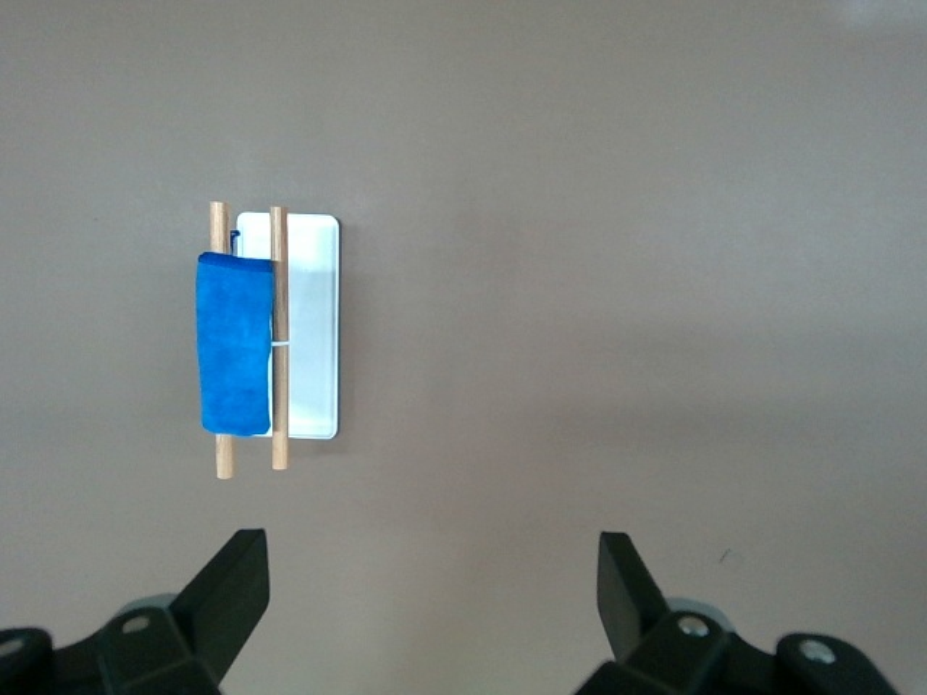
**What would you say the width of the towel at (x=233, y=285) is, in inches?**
2.3 in

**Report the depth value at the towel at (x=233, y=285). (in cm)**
46.1 cm

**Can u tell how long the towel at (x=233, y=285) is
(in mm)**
153 mm

